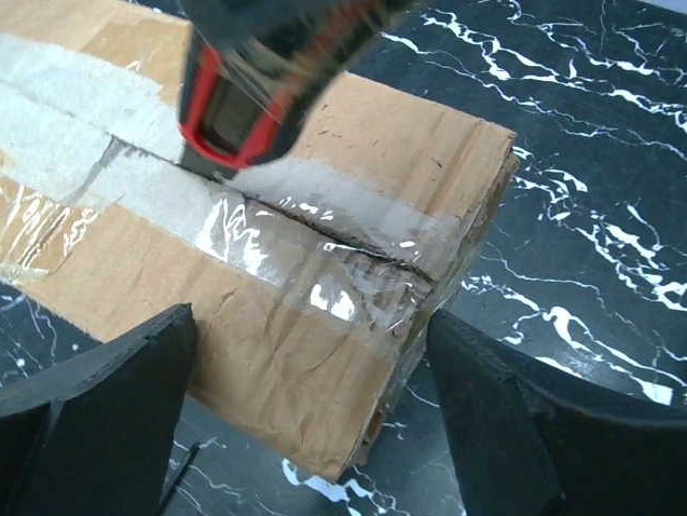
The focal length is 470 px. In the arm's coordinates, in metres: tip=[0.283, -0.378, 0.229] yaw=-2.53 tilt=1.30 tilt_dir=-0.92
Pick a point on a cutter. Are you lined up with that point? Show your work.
Cutter: at (239, 103)
Where the gripper would land if lowered vertically: (308, 319)
Offset right in the picture ≈ -0.009 m
Offset up in the picture ≈ 0.037 m
Picture right, in the arm's axes = (cos(yaw), sin(yaw)) = (cos(-2.53), sin(-2.53)) = (-0.819, -0.574)
Picture up, in the arm's axes = (-sin(yaw), cos(yaw)) = (0.574, -0.819)
Move = offset right · picture right + offset up · picture up = -0.009 · (-0.819, -0.574) + 0.037 · (0.574, -0.819) = (0.029, -0.025) m
Target = tip + move = (0.283, -0.378) + (0.029, -0.025) = (0.312, -0.403) m
Length of the move = √(0.029² + (-0.025)²) = 0.038 m
Lined up (within 0.02 m)? 0.038 ≥ 0.02, so no
